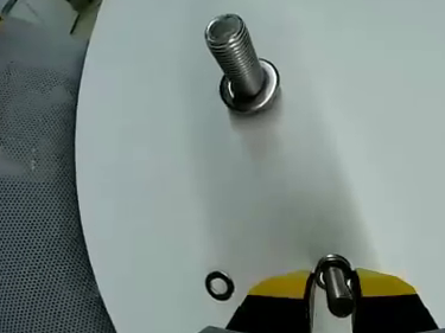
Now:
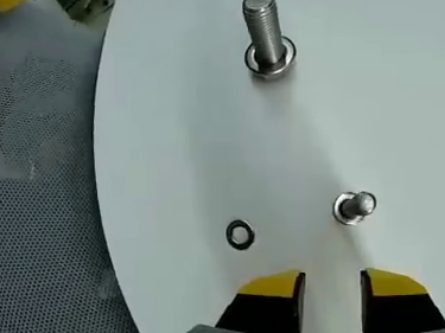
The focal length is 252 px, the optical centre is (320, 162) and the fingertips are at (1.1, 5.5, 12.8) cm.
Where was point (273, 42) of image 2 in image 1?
[250, 73]
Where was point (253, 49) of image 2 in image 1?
[228, 80]
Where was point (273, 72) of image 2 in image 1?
[252, 108]
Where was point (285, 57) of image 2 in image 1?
[265, 89]
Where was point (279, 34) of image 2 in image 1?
[256, 63]
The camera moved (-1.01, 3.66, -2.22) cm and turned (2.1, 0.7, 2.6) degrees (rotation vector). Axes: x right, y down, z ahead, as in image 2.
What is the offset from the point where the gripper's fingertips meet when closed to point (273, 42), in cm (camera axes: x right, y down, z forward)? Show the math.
Match in image 1: (250, 73)
Lens distortion: too large to triangulate
Estimated depth ≈ 14.3 cm
Right of the camera ≈ -3.0 cm
Down from the camera ≈ -7.6 cm
Offset = (right, down, depth) - fingertips = (-3.0, -7.6, 14.3) - (1.1, 5.5, 12.8) = (-4.1, -13.1, 1.5) cm
Would the fingertips close on that exact spot? no
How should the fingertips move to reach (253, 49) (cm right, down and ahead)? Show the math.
Match in image 1: (228, 80)
Lens distortion: too large to triangulate
Estimated depth ≈ 16.4 cm
Right of the camera ≈ -4.9 cm
Down from the camera ≈ -8.2 cm
Offset = (right, down, depth) - fingertips = (-4.9, -8.2, 16.4) - (1.1, 5.5, 12.8) = (-6.0, -13.7, 3.6) cm
Would the fingertips close on that exact spot? no
